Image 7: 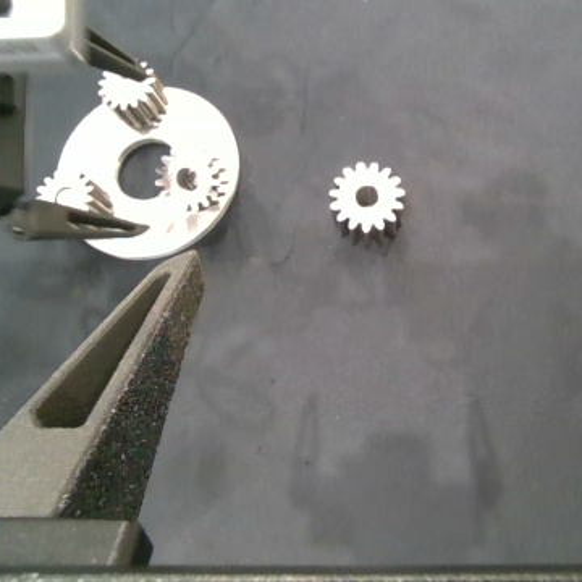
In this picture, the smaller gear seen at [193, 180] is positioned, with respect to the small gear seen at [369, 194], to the left.
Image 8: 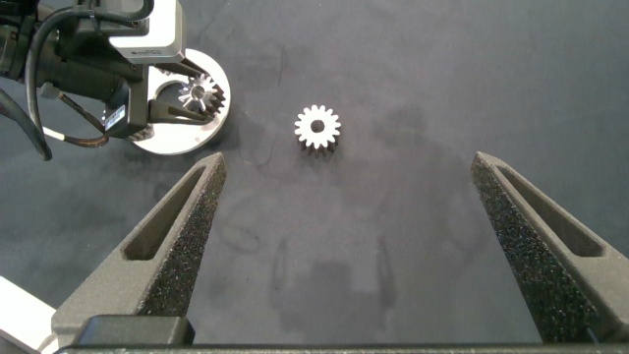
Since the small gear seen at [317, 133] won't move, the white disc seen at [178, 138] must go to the right in the image to meet it.
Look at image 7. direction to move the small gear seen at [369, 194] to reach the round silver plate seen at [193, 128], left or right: left
